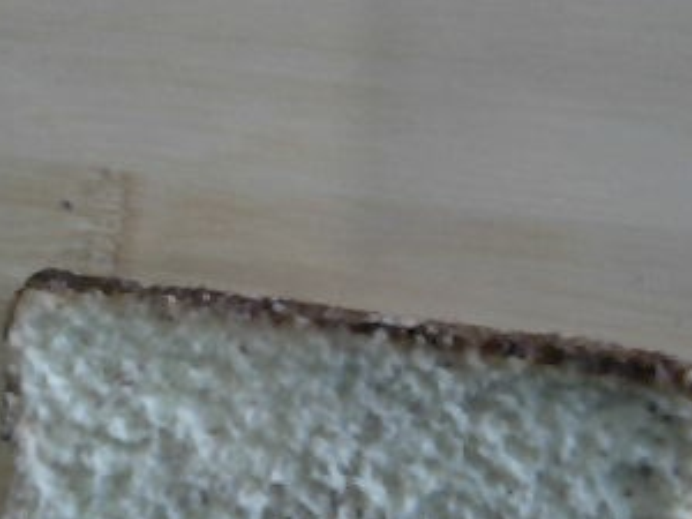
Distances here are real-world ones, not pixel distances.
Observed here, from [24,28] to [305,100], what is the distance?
53 mm

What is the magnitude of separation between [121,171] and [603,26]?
0.08 m

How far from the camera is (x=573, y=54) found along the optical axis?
0.17 m

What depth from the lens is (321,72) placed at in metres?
0.18

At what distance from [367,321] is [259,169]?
3.5cm

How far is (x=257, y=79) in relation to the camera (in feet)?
0.59

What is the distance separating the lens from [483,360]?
0.515ft

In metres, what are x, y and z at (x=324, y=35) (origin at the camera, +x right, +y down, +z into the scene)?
(-0.004, -0.037, 0.179)

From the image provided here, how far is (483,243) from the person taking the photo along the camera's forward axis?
17.1cm

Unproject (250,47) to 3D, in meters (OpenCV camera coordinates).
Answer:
(-0.016, -0.036, 0.181)

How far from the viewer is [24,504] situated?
0.16 meters

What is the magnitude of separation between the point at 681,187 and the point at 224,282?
0.243 feet

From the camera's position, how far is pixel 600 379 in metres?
0.15

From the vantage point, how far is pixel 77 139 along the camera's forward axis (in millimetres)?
184

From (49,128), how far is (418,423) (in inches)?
3.26

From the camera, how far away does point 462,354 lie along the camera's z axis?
0.16m

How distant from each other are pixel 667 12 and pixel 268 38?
0.06 m

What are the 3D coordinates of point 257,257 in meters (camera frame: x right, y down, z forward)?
(-0.015, 0.000, 0.176)

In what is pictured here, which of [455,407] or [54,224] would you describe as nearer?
[455,407]
